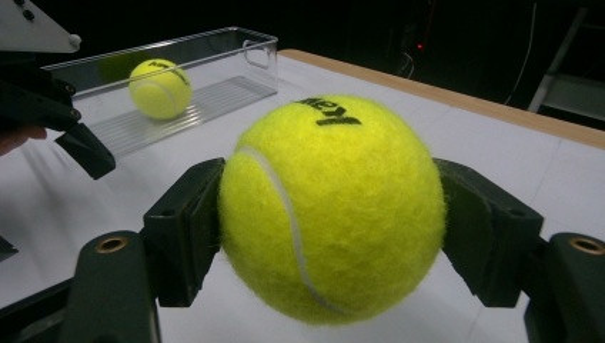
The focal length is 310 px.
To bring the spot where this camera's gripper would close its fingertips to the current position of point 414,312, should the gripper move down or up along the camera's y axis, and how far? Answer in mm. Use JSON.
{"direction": "down", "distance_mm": 76}

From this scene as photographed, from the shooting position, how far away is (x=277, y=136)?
0.202 feet

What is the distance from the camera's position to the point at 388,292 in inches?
2.44

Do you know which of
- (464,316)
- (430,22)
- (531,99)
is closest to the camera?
(464,316)

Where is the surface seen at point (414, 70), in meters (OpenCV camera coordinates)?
(0.666, -0.594, 1.829)

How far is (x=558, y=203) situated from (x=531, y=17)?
143.0 centimetres

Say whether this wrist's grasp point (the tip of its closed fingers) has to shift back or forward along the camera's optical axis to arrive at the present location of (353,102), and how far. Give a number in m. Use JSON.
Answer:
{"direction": "back", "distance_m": 0.044}

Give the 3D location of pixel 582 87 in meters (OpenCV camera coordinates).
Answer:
(1.119, -0.331, 1.227)

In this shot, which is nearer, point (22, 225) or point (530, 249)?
point (530, 249)

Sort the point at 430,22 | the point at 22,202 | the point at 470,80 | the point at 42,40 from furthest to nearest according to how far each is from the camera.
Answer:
the point at 430,22 → the point at 470,80 → the point at 22,202 → the point at 42,40

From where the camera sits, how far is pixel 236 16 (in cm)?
101.8

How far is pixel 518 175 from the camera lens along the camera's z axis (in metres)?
0.28

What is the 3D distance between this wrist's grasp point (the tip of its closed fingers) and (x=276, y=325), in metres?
0.10

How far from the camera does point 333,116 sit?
0.06 meters

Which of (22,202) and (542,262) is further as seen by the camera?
(22,202)

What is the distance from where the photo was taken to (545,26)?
1244 millimetres

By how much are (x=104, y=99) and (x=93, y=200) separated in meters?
0.09

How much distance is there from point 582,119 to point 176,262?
1.70 meters

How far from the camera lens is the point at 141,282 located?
53 mm

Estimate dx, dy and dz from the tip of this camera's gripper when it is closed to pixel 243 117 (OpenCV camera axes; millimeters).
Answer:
(-79, -71, 262)

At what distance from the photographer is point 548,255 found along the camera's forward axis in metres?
0.06

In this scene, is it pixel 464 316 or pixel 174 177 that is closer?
pixel 464 316

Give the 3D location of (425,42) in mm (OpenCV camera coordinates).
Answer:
(713, -741, 1775)

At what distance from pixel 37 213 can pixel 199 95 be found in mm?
181

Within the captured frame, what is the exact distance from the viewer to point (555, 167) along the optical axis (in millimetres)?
292

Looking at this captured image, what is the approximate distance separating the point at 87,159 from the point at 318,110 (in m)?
0.24

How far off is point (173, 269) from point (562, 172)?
1.150 feet
